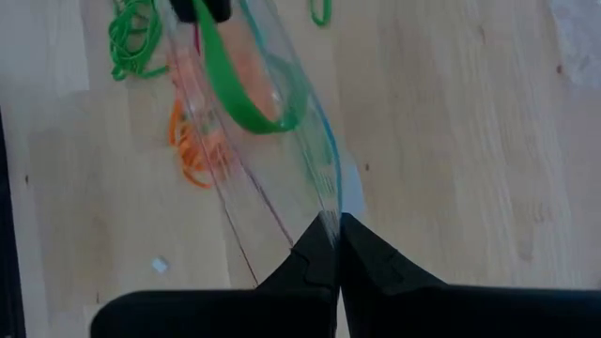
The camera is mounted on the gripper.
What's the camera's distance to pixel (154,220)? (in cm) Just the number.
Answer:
30.9
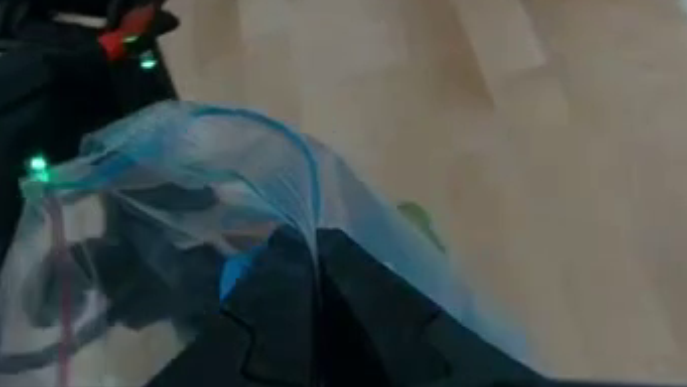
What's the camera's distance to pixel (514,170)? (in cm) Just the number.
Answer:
42.8
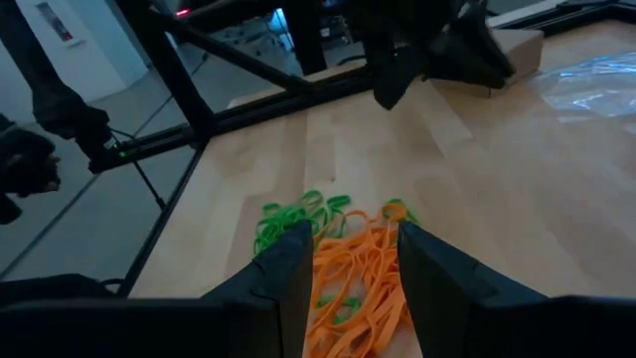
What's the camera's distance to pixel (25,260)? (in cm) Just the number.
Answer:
191.3
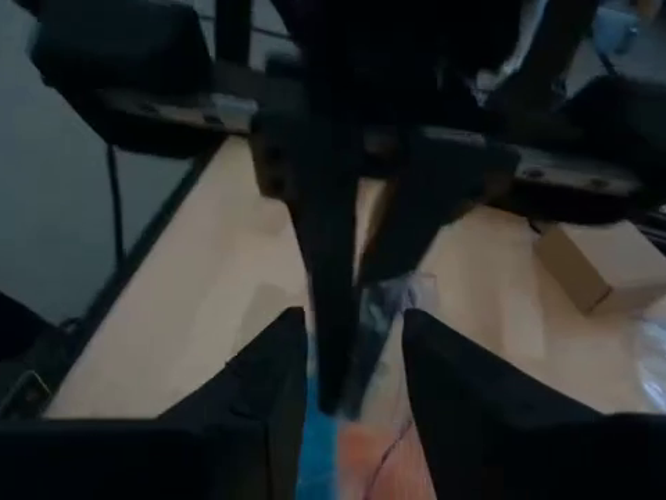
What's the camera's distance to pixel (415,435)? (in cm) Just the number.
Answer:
37.7
